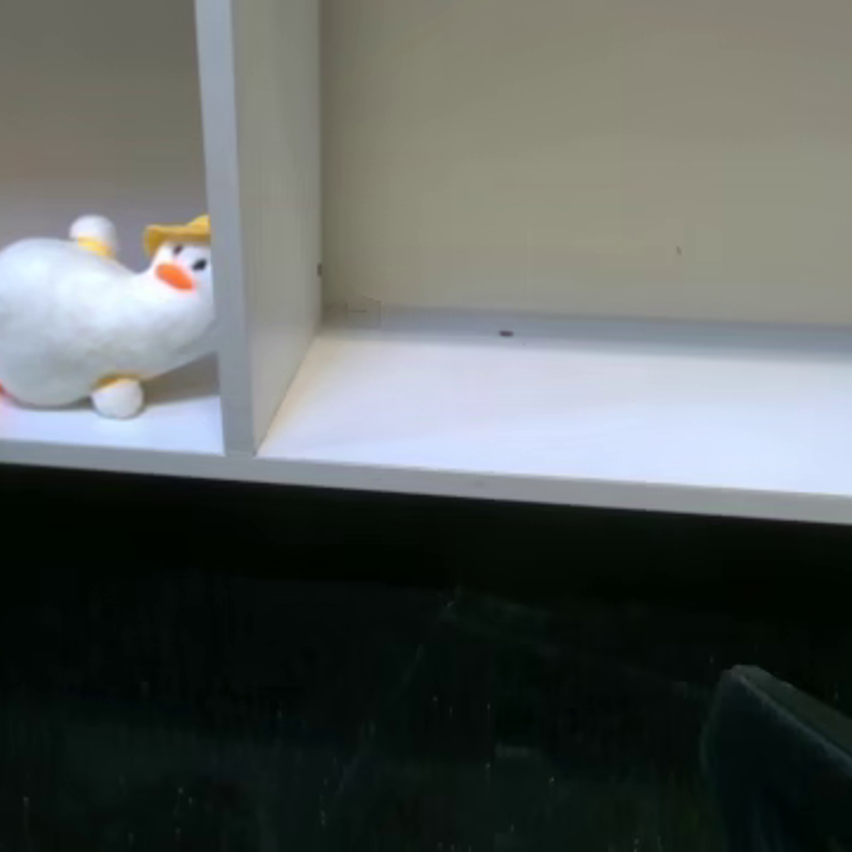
> Sideways direction to move the gripper toward the white goose plush at x=88, y=327?
Left
> If the gripper moves 30 cm straight forward, do its fingertips undershoot the position level with the white goose plush at x=88, y=327? (yes/no)
No
